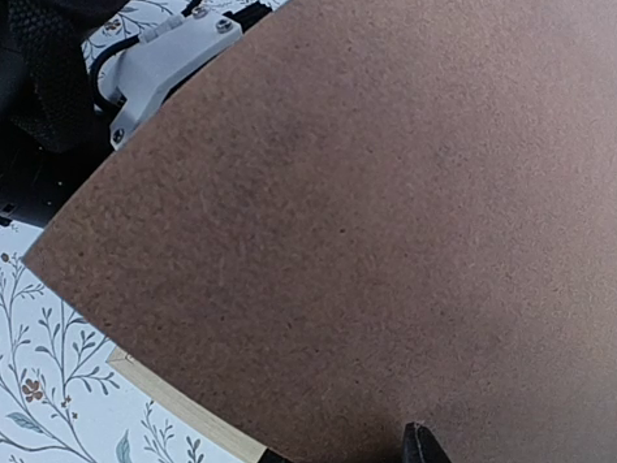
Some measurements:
Question: what is distance of the brown backing board @ (422, 172) to the camera
I need it in inches.
Answer: 4.0 inches

Question: what is distance of point (383, 158) to the camera
I need it in inches.
Answer: 3.8 inches

Question: what is distance of point (244, 215) to the camera
I need it in inches.
Answer: 3.2 inches

